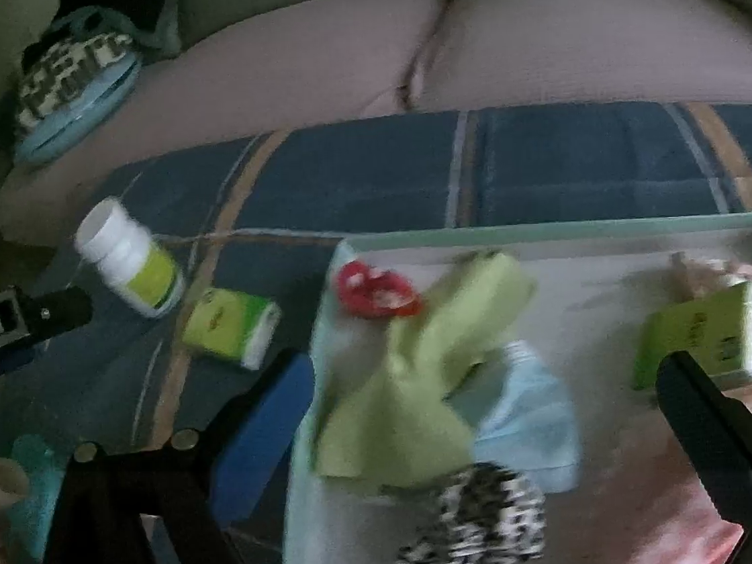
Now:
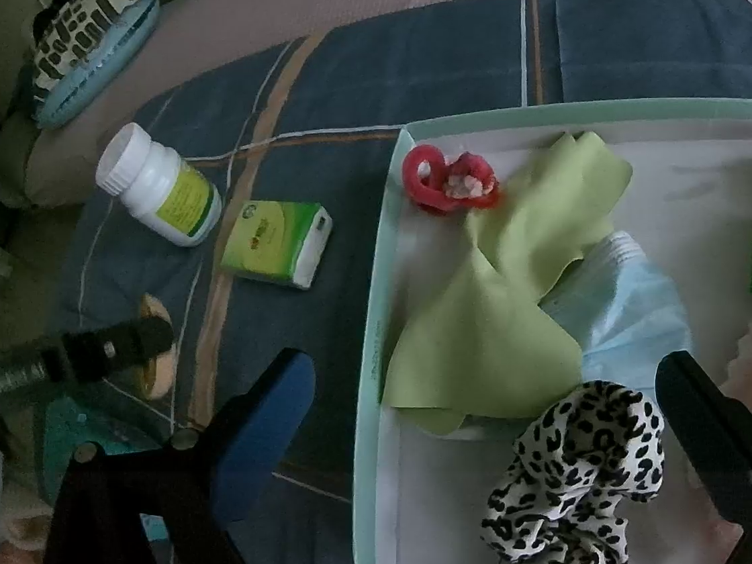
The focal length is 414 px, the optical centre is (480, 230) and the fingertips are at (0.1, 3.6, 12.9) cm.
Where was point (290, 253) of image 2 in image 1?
[243, 338]
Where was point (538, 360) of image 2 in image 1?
[438, 444]
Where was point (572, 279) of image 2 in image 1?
[472, 379]
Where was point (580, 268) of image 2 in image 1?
[478, 371]
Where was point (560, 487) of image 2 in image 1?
[450, 544]
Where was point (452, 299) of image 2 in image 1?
[371, 391]
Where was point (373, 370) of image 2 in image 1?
[307, 445]
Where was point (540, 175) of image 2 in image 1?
[455, 290]
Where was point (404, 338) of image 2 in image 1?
[332, 419]
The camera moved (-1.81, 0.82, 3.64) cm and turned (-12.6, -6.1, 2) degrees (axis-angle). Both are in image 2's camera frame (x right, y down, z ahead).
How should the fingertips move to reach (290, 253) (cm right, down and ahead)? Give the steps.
Same point in image 1: (243, 338)
Lens distortion: too large to triangulate
Depth by eye ≈ 20.1 cm
Right of the camera ≈ -10.0 cm
Down from the camera ≈ 1.2 cm
Offset = (right, down, depth) − fingertips = (-10.0, 1.2, 20.1) − (0.1, 3.6, 12.9) = (-10.1, -2.4, 7.2) cm
Would closing now pinch that exact spot? no
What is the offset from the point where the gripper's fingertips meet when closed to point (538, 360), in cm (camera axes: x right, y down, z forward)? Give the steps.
Same point in image 1: (438, 444)
Lens distortion: too large to triangulate
Depth by eye ≈ 14.0 cm
Right of the camera ≈ 2.0 cm
Down from the camera ≈ 4.6 cm
Offset = (right, down, depth) − fingertips = (2.0, 4.6, 14.0) − (0.1, 3.6, 12.9) = (1.9, 1.0, 1.1) cm
Would closing now pinch that exact spot? maybe
